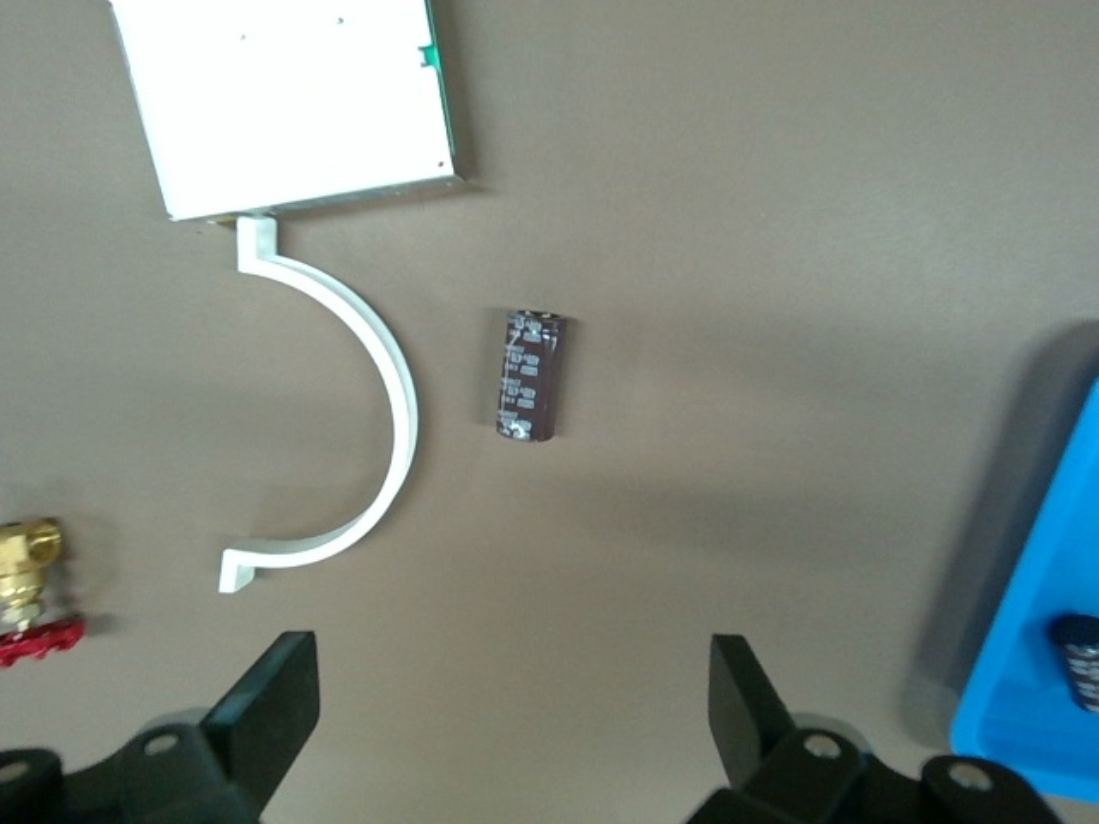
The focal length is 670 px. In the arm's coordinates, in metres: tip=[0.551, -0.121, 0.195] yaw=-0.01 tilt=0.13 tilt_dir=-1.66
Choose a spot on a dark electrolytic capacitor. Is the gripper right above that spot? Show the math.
Dark electrolytic capacitor: pixel (524, 412)
Going straight down, the gripper lands at: (539, 453)
Offset right in the picture: about -0.005 m
Offset up in the picture: about 0.029 m
Picture right, in the arm's axes = (cos(yaw), sin(yaw)) = (cos(-0.01), sin(-0.01)) = (1.000, -0.010)
Picture up, in the arm's axes = (-sin(yaw), cos(yaw)) = (0.010, 1.000)
Move = offset right * picture right + offset up * picture up = -0.005 * (1.000, -0.010) + 0.029 * (0.010, 1.000) = (-0.005, 0.029) m
New position = tip + move = (0.551, -0.121) + (-0.005, 0.029) = (0.546, -0.092) m
Distance to move = sqrt((-0.005)^2 + 0.029^2) = 0.029 m
Lined up (within 0.02 m)? 0.029 >= 0.02, so no
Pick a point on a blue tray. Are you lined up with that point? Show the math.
Blue tray: pixel (1017, 720)
Going straight down, the gripper lands at: (539, 453)
Offset right in the picture: about 0.282 m
Offset up in the picture: about -0.173 m
Picture right, in the arm's axes = (cos(yaw), sin(yaw)) = (cos(-0.01), sin(-0.01)) = (1.000, -0.010)
Picture up, in the arm's axes = (-sin(yaw), cos(yaw)) = (0.010, 1.000)
Move = offset right * picture right + offset up * picture up = 0.282 * (1.000, -0.010) + (-0.173) * (0.010, 1.000) = (0.280, -0.176) m
New position = tip + move = (0.551, -0.121) + (0.280, -0.176) = (0.831, -0.297) m
Distance to move = sqrt(0.280^2 + (-0.176)^2) = 0.331 m
Lined up (within 0.02 m)? 0.331 >= 0.02, so no
